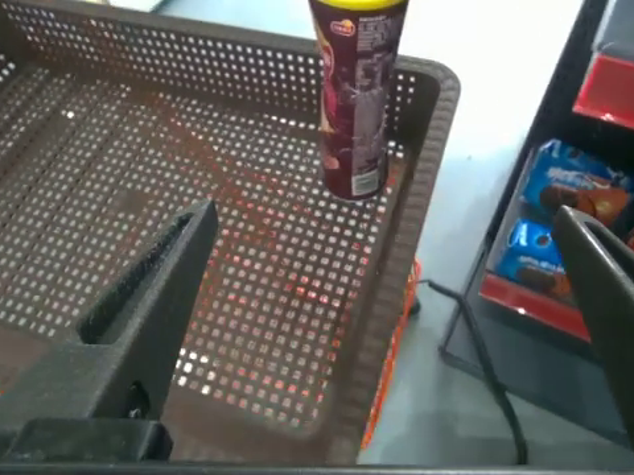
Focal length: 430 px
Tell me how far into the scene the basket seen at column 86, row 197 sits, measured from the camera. 452 mm
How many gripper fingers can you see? Two gripper fingers are visible.
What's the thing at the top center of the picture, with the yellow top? a tall dark purple canister
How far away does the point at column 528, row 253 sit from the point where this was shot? 549 mm
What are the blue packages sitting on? The blue packages are on a dark shelf with red edging.
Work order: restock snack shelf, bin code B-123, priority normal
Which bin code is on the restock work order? The bin code is B-123.
